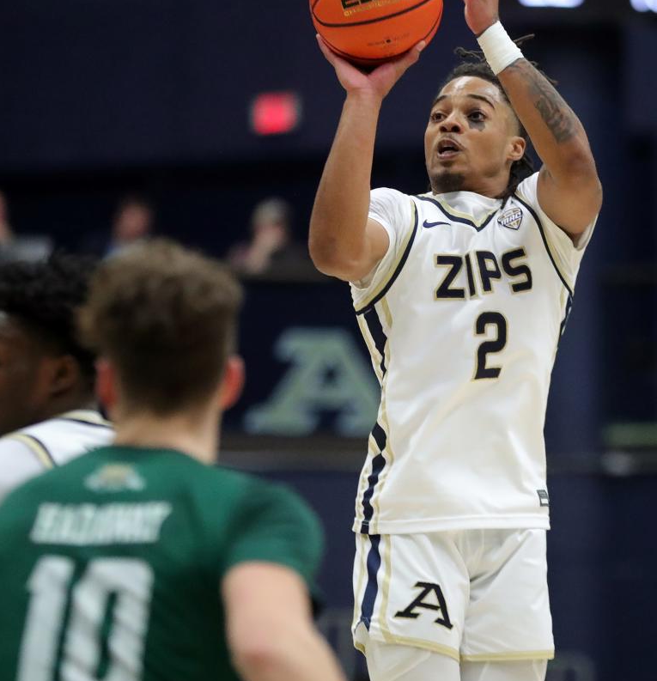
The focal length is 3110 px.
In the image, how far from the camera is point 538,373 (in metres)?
8.91

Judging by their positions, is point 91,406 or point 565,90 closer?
point 91,406

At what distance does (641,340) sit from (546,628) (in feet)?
41.7

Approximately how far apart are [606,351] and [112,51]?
902 cm

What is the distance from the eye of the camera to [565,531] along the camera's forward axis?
20.7 meters

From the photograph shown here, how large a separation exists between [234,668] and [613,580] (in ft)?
53.2

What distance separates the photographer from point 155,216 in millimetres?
28938

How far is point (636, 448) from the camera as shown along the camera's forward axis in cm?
2124

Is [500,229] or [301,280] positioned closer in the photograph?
[500,229]

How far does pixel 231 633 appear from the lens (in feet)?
15.4

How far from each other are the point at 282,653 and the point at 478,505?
4.02m

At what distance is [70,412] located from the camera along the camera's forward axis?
754 centimetres

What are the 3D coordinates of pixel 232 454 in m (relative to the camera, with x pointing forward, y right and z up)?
(20.20, -0.63, -0.74)

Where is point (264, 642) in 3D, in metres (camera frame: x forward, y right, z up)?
(4.62, -0.09, -0.45)

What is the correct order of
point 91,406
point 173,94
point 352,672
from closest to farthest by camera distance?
point 91,406
point 352,672
point 173,94

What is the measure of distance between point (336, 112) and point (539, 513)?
19.0 m

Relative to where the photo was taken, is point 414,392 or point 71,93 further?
point 71,93

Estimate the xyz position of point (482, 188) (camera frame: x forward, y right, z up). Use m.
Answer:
(9.33, 0.46, 0.46)

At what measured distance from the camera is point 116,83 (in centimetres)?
2881

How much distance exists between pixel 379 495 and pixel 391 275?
0.63 m

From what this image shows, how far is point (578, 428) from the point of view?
817 inches

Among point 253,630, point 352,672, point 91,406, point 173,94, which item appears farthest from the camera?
point 173,94

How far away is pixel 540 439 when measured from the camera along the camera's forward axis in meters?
9.01
